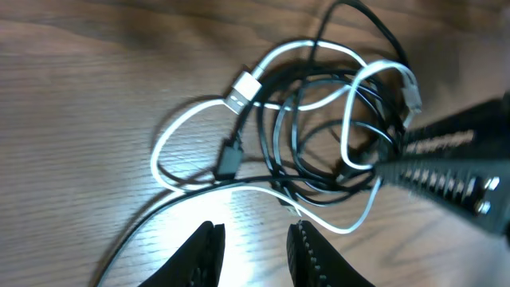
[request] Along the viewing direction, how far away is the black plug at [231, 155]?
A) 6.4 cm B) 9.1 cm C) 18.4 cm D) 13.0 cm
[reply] C
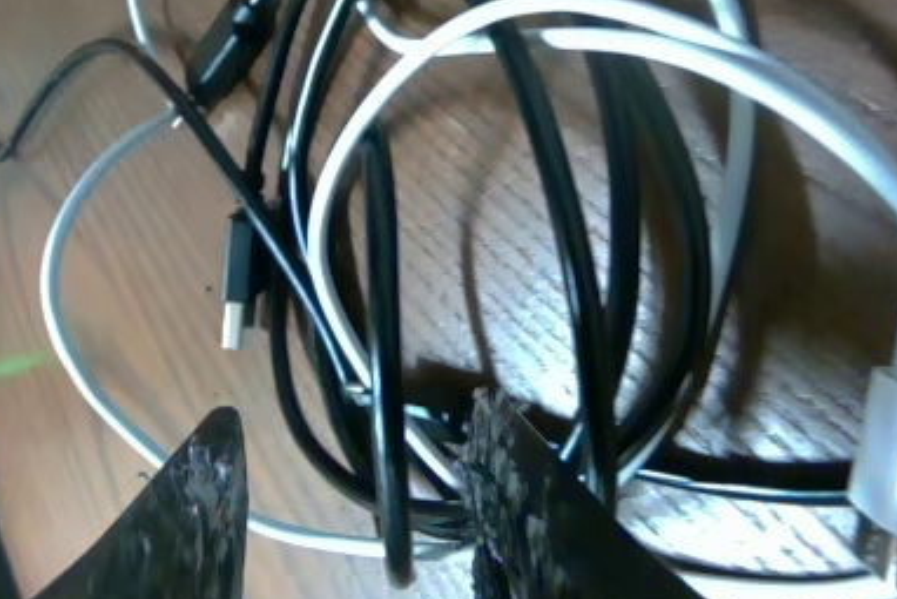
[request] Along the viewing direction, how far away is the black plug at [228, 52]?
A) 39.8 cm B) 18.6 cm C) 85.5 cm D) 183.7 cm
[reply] B
